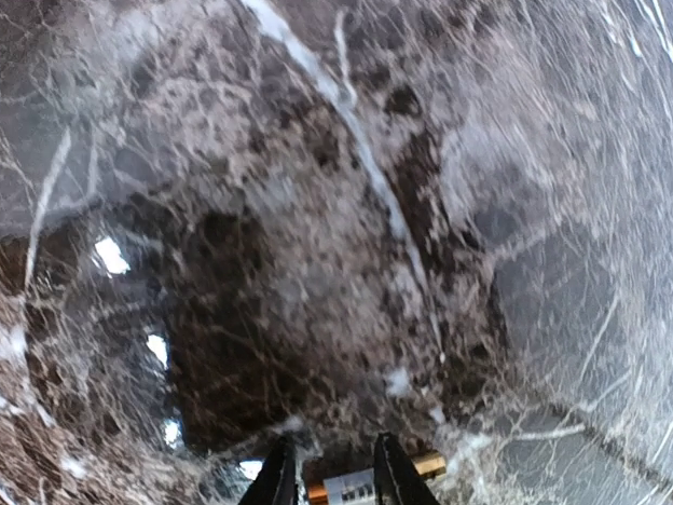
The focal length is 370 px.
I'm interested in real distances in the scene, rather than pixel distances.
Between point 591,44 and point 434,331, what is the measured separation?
0.383ft

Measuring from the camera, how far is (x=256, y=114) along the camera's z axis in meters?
0.080

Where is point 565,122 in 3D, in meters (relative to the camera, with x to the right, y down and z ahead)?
(0.073, -0.041, 0.098)

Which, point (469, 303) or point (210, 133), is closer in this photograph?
point (210, 133)

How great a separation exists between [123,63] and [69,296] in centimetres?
5.9

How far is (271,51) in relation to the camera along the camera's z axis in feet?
0.256

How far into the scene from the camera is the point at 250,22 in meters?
0.076

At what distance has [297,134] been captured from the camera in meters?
0.082

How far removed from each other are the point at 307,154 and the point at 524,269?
0.071 m

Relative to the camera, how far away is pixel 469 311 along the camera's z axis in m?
0.099

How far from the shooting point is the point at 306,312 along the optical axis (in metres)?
0.089

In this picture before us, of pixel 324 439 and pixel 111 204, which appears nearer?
pixel 111 204

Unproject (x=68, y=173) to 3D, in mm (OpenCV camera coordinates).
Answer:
(-65, -19, 72)

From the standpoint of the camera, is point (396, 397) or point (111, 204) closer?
point (111, 204)

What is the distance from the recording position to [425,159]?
0.294ft

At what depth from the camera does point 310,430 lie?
0.094 metres

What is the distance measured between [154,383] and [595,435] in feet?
0.585

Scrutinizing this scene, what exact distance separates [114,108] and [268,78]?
0.124 feet

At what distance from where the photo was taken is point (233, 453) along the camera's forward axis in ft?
0.297

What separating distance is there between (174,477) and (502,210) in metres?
0.123

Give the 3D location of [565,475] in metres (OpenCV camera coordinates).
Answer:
(0.106, 0.102, 0.126)
